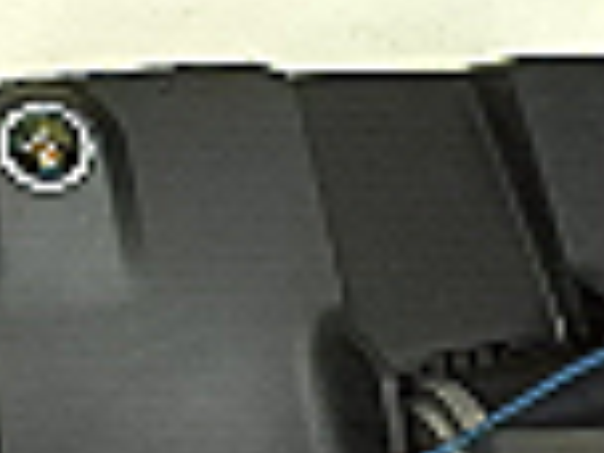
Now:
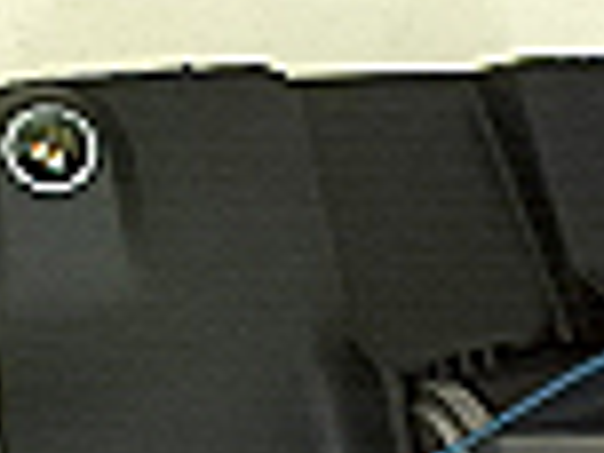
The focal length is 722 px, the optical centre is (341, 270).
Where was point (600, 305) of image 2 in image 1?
[594, 304]
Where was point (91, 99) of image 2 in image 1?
[85, 98]
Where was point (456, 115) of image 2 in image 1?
[451, 113]
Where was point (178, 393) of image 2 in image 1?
[173, 392]
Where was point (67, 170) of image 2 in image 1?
[59, 170]
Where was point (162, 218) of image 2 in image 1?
[157, 217]
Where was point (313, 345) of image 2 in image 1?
[308, 344]
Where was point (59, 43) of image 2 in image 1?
[54, 44]
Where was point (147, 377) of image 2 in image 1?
[141, 376]
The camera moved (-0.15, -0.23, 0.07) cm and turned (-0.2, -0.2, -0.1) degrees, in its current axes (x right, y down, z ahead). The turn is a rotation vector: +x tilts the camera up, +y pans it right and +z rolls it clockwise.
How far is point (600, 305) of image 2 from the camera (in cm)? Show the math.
Match in image 1: (594, 304)
Lens distortion: small
Corrected for the turn = (594, 304) rotated by (0.2, 0.2, 0.1) degrees = (597, 302)
Disparity in x = 597 − 600 = -3 px, too small to triangulate
Depth ≈ 54.9 cm
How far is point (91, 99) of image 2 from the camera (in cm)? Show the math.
Match in image 1: (85, 98)
Lens distortion: small
Corrected for the turn = (85, 98) rotated by (0.2, 0.2, 0.1) degrees = (88, 95)
Disparity in y = 95 − 99 = -4 px, too small to triangulate
Depth ≈ 45.9 cm
